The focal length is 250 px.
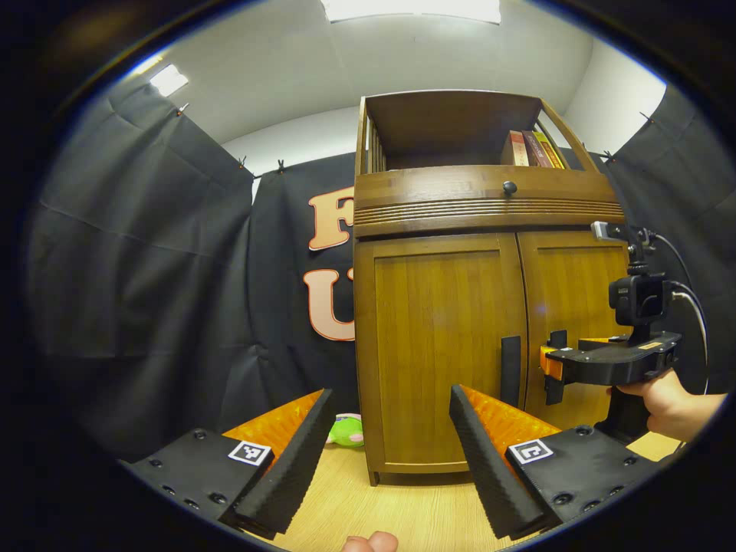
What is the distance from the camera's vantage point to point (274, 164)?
50.22 inches

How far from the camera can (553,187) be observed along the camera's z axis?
0.348 m

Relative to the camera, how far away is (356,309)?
40.4 cm

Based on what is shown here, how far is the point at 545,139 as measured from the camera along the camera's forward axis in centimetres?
49.6

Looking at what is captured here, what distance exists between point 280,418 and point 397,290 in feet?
1.016

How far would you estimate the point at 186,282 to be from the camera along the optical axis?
0.711m

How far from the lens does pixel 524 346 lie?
323 millimetres

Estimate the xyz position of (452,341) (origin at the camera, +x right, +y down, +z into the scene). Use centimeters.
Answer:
(13.2, 11.8, 35.7)

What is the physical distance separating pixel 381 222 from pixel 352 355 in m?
0.676

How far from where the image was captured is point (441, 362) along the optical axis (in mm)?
355

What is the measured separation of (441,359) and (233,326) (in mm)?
860

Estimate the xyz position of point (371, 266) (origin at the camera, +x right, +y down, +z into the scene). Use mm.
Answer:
(6, -18, 408)

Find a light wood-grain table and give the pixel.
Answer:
(399, 514)

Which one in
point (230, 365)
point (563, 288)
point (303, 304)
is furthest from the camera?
point (303, 304)

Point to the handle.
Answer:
(556,392)

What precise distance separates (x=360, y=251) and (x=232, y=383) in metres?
0.825

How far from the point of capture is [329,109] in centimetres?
192.9

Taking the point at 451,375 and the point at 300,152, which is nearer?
the point at 451,375

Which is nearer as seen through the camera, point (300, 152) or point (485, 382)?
point (485, 382)
